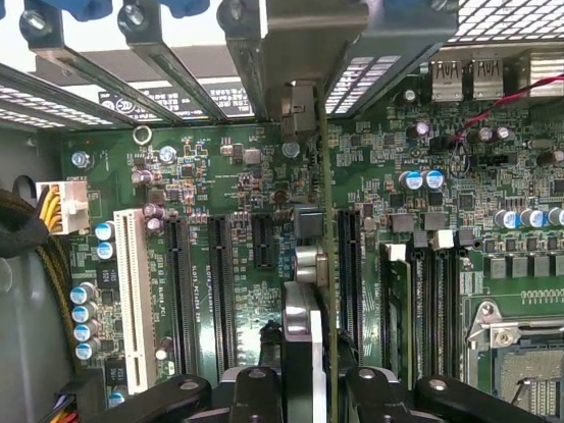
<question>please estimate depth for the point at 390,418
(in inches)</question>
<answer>3.4 inches</answer>
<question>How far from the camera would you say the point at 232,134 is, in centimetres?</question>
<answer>18.9 centimetres</answer>
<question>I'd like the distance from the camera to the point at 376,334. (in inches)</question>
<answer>7.7 inches</answer>
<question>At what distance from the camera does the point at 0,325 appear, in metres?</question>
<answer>0.156 metres</answer>
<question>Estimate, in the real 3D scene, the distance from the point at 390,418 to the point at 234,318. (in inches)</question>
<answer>4.7 inches</answer>
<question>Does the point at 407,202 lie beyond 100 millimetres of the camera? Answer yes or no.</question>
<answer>Yes</answer>
